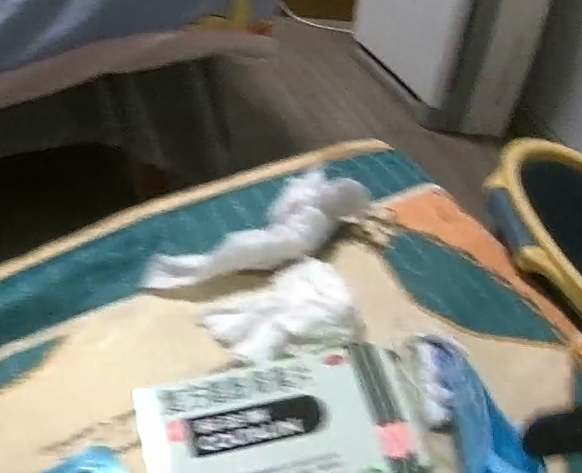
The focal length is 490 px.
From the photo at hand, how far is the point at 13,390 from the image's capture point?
0.693 feet

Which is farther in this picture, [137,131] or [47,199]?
[47,199]

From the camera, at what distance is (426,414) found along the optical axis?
0.244 meters

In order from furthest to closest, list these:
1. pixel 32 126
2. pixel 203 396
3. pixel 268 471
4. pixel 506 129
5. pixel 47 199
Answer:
pixel 506 129 → pixel 47 199 → pixel 32 126 → pixel 203 396 → pixel 268 471

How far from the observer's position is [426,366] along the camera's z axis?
26.1 cm

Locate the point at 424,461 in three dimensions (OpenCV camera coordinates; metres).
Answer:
(0.068, 0.100, 0.210)

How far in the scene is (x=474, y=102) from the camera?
0.961 m

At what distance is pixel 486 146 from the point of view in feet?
3.274

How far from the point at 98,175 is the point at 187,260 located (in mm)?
494

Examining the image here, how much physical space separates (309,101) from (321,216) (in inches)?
28.35

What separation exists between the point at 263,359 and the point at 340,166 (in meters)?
0.194

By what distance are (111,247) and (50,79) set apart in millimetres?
211

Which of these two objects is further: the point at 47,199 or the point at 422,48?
the point at 422,48

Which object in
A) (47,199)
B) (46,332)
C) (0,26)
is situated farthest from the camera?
(47,199)

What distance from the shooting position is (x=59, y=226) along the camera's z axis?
615 mm

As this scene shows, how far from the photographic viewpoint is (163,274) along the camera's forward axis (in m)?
0.277

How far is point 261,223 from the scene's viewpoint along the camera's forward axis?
0.328 metres

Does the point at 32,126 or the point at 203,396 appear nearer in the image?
the point at 203,396

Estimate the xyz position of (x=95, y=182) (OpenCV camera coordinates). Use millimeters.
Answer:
(-282, -88, 690)

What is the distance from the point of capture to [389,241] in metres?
0.337

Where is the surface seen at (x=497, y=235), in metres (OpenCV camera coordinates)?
(0.164, -0.009, 0.370)

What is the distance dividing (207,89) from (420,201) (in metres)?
0.299

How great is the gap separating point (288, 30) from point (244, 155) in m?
0.672
